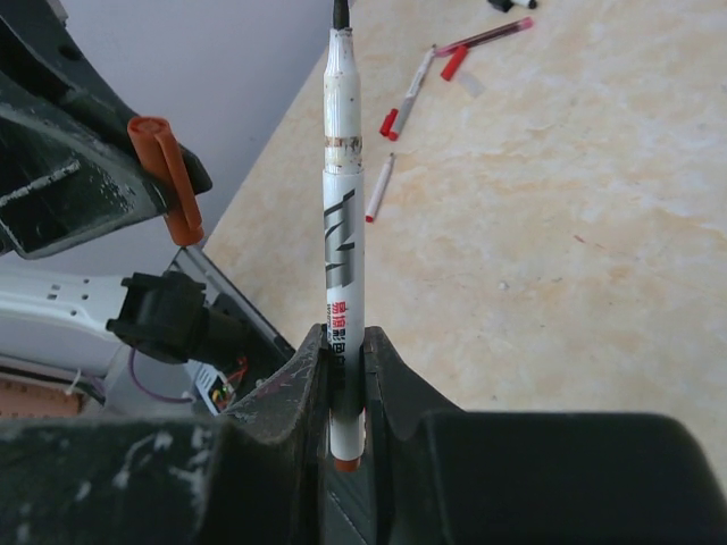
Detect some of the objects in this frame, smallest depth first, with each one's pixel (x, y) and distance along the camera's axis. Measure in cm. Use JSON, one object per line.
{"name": "pink transparent pen", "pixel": [526, 23], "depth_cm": 45.2}
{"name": "red pen cap", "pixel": [459, 55], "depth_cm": 49.4}
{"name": "red pen cap", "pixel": [390, 119], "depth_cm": 52.6}

